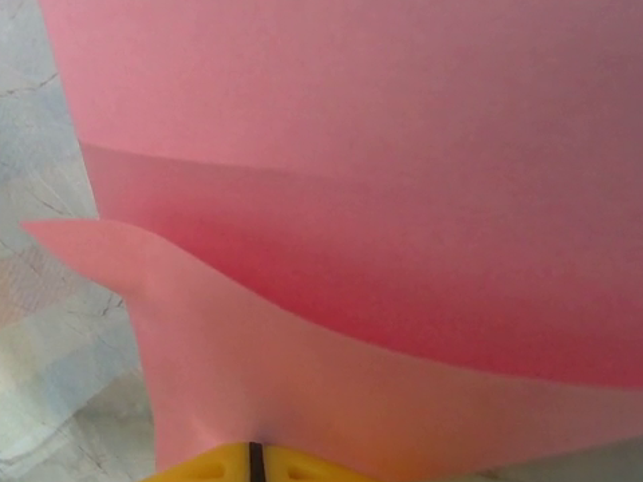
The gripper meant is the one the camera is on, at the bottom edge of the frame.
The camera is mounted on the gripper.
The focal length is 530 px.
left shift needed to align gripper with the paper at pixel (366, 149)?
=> No.
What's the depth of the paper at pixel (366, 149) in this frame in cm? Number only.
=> 5.5
